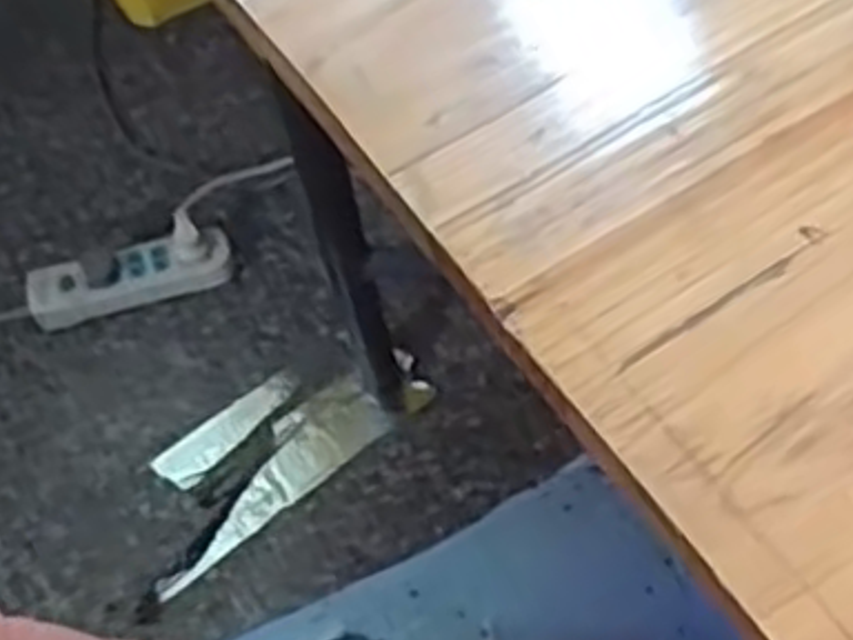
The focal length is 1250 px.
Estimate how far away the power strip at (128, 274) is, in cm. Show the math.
Edge pixels: (27, 305), (233, 251)
Real span: about 20.5 cm
Apparent span = sqrt((233 - 27)^2 + (305 - 251)^2) = 213 px
Distance from the camera = focal length * real span / apparent span = 1250 * 20.5 / 213 = 120.3 cm
